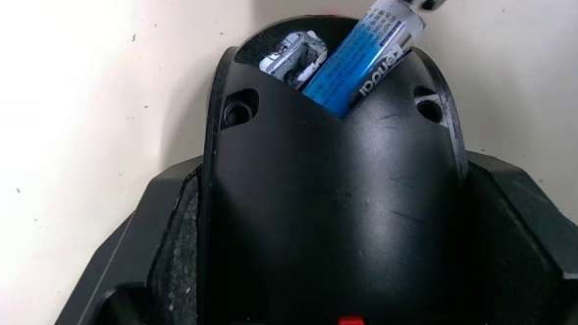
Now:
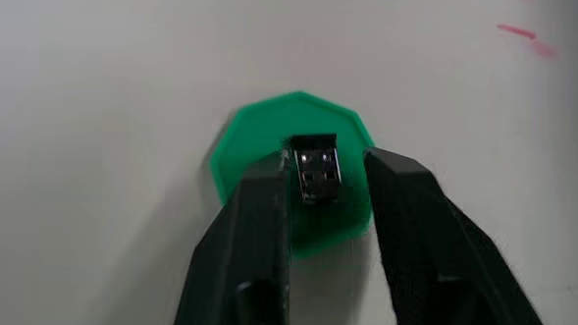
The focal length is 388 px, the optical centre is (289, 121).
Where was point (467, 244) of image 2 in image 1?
on the gripper
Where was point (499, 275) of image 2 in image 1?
on the gripper
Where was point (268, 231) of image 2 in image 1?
on the gripper
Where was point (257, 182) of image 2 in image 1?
on the gripper
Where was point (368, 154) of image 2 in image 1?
on the gripper
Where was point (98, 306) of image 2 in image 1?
out of view
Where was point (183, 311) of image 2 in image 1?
on the gripper
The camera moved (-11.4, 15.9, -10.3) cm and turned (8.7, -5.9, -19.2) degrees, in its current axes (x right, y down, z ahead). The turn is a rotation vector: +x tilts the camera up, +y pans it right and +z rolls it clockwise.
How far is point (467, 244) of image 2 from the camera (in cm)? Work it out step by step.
Match in image 1: it moves with the camera, so can't triangulate
Depth by eye ≈ 6.4 cm
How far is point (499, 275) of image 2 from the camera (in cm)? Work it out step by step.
Match in image 1: it moves with the camera, so can't triangulate
Depth by eye ≈ 6.1 cm
